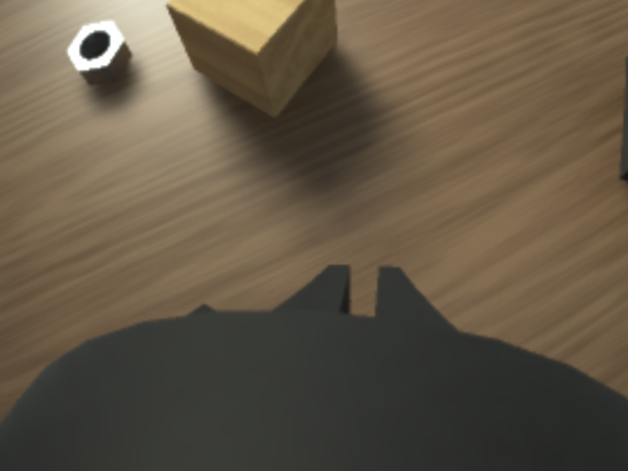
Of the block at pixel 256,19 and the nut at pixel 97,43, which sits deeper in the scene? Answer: nut
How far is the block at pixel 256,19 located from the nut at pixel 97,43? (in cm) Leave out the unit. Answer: 6.4
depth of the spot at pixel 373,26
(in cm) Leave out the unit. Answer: 15.4
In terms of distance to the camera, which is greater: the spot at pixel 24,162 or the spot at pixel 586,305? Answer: spot at pixel 24,162
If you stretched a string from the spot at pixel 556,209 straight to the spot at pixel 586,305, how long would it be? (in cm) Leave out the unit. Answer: 2.6
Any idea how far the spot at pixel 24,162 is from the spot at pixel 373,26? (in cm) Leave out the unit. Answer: 11.0
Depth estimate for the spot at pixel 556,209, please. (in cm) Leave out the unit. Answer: 13.3
